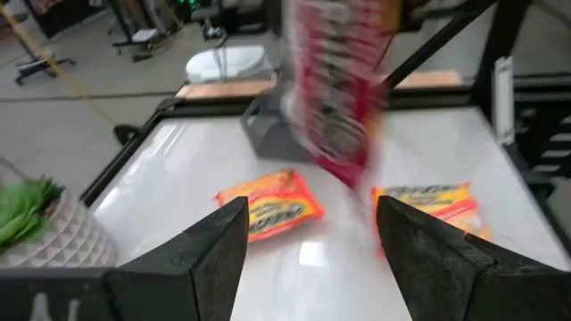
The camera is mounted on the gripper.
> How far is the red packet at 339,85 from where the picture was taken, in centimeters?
8.2 cm
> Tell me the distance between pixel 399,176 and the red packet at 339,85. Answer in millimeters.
426 mm
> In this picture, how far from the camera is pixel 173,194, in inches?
20.3 in
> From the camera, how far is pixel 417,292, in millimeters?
79 mm
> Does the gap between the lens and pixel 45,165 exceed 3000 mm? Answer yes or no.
no
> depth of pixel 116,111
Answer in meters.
2.681 m
